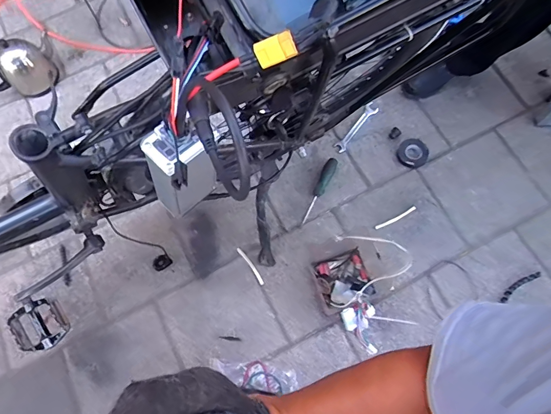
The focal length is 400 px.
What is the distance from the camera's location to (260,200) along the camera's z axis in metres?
0.877

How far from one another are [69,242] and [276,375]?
621 mm

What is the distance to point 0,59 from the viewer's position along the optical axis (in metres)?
1.097

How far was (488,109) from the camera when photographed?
41.54 inches

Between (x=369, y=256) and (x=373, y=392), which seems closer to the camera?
(x=373, y=392)

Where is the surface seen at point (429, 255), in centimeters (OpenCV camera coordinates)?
(37.6, 11.9, 98.2)

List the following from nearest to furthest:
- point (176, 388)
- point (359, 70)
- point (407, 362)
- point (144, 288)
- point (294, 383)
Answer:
point (176, 388) → point (407, 362) → point (294, 383) → point (144, 288) → point (359, 70)

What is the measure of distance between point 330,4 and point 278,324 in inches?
32.42

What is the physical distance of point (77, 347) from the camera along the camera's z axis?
3.168 feet

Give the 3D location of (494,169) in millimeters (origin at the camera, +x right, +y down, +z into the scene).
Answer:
(562, -97, 1032)

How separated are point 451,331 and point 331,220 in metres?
0.641

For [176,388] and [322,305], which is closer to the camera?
[176,388]

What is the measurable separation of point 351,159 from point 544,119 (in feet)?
1.684

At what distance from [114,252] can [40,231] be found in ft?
1.035

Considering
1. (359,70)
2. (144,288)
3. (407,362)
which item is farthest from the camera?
(359,70)

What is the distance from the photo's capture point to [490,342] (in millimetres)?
350

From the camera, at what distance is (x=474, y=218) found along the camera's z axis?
1.024m

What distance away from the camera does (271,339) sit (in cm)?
95.1

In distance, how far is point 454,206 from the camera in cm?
101.9

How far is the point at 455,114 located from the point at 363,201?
33.9 cm

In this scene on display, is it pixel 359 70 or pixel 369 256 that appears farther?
pixel 359 70

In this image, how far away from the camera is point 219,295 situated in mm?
990

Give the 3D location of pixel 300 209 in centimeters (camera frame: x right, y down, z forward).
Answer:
(6.4, 0.6, 104.4)
